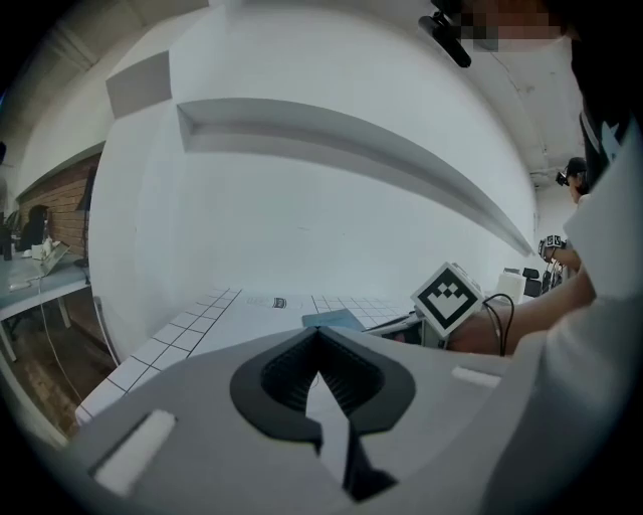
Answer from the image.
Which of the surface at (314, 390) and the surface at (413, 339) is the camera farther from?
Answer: surface at (314, 390)
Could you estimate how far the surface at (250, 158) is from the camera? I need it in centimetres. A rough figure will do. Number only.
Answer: 53
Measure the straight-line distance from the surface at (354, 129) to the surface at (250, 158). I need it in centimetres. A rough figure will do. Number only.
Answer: 45
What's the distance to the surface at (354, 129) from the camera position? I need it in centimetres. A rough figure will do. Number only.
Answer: 51
